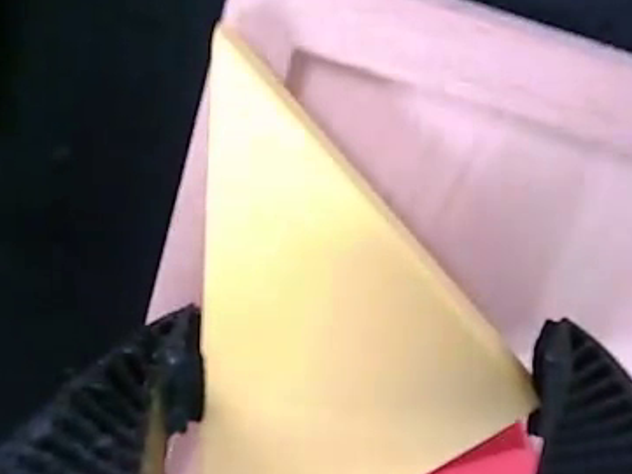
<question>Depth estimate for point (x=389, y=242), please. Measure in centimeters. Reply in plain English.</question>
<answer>Point (x=389, y=242) lies at roughly 10.7 cm from the camera.</answer>
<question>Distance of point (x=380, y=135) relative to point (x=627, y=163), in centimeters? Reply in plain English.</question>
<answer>Measured point to point, point (x=627, y=163) and point (x=380, y=135) are 3.7 cm apart.</answer>
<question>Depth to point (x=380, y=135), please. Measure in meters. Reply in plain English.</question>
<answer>Point (x=380, y=135) sits 0.118 m from the camera.</answer>
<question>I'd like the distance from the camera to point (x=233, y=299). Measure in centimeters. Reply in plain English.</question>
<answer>Relative to the camera, point (x=233, y=299) sits at a depth of 11.2 cm.</answer>
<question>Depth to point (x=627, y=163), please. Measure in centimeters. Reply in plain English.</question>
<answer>The camera sees point (x=627, y=163) at a depth of 12.1 cm.</answer>
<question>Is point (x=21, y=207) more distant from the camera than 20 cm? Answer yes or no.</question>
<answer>No</answer>
